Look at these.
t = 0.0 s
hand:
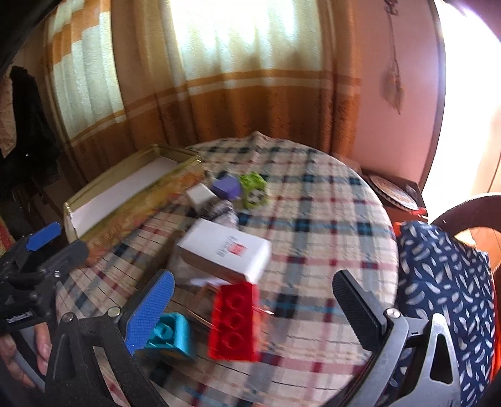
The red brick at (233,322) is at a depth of 0.125 m.
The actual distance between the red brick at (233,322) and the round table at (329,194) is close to 0.226 m.
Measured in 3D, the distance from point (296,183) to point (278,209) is 0.069 m.
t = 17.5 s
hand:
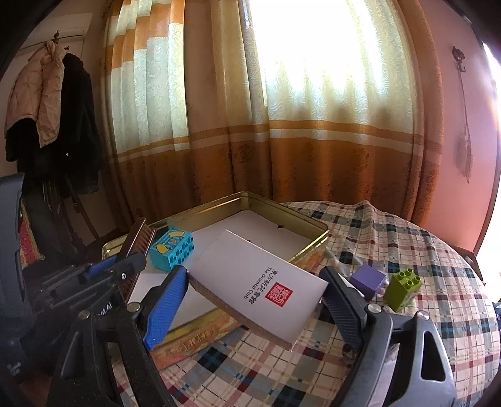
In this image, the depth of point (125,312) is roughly 0.064 m.
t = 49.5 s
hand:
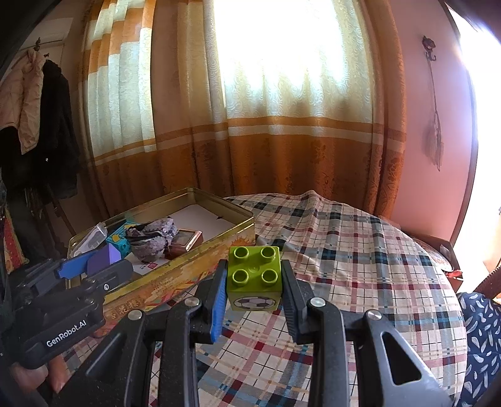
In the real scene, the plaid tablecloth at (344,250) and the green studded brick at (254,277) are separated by 0.213 m, point to point.
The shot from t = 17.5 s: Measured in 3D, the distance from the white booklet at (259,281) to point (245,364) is 0.112 m.
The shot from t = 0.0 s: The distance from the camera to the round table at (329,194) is 0.274 m.
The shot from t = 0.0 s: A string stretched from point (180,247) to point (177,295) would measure 0.061 m.
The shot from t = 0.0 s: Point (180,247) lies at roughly 0.173 m from the camera.
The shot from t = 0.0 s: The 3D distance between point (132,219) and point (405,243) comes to 0.490 m.
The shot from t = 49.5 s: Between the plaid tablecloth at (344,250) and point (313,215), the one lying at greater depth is point (313,215).
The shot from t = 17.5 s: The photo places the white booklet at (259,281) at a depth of 0.101 m.
